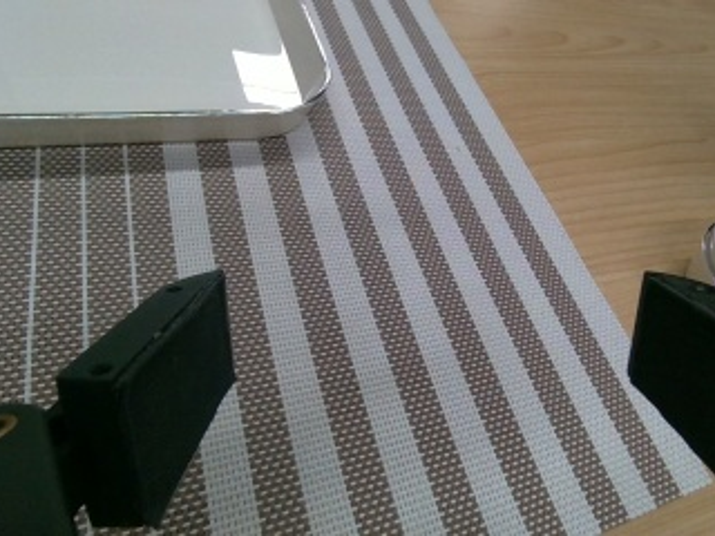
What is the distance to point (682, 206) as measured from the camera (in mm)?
227

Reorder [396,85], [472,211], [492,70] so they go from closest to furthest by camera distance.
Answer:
[472,211], [396,85], [492,70]

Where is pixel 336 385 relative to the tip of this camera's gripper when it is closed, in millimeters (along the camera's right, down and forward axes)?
(-23, 27, 30)

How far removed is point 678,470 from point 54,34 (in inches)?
10.82

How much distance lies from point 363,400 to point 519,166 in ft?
0.437

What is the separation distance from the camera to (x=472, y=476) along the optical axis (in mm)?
135

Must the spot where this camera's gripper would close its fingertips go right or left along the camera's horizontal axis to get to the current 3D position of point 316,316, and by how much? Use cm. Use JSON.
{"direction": "left", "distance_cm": 3.0}

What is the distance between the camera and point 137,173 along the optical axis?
0.554 ft

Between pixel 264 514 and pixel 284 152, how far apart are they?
0.410 ft

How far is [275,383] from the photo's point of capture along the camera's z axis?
0.139m

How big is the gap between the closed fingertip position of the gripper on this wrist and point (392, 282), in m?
0.054

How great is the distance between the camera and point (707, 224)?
224 mm

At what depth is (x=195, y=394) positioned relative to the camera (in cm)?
7.9

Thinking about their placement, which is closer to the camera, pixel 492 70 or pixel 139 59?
pixel 139 59

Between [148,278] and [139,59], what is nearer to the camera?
[148,278]

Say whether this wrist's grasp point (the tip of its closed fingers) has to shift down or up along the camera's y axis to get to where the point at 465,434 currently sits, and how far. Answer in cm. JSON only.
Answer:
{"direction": "down", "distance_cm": 4.2}

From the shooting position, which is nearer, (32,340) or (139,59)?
(32,340)

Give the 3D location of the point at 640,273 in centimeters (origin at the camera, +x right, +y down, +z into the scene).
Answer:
(11.8, 0.2, 19.5)

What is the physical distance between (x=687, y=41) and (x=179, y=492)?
0.418 meters

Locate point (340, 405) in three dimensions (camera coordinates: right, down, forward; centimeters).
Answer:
(-0.5, 3.9, 13.9)

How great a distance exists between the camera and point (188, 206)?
16.5 centimetres

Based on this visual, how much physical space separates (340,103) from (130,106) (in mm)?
82

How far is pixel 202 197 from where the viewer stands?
0.168 m

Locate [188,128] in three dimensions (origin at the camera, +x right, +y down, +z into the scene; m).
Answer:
(-0.058, -0.048, 0.171)

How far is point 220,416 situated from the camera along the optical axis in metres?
0.131

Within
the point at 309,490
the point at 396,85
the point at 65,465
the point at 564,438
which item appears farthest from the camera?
the point at 396,85
